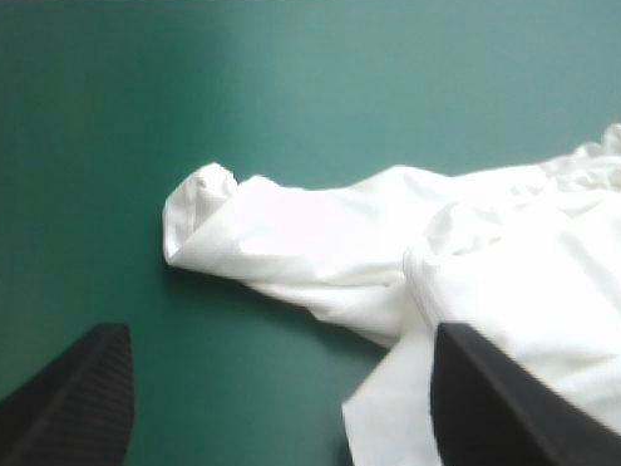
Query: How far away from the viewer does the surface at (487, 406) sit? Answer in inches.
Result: 3.8
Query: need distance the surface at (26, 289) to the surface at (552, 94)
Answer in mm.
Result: 381
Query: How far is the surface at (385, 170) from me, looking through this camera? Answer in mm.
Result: 406
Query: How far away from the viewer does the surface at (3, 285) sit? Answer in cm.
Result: 33.1
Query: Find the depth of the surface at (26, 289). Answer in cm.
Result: 33.0
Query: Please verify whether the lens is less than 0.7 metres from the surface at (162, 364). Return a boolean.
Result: True
